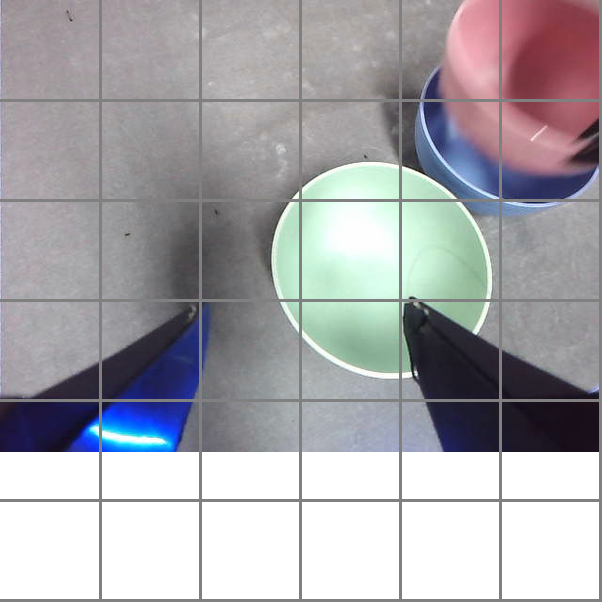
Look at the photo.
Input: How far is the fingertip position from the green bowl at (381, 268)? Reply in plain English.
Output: 23 cm, roughly.
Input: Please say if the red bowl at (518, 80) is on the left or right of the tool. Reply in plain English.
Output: Should be right.
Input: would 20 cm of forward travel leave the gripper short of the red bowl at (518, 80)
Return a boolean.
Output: true
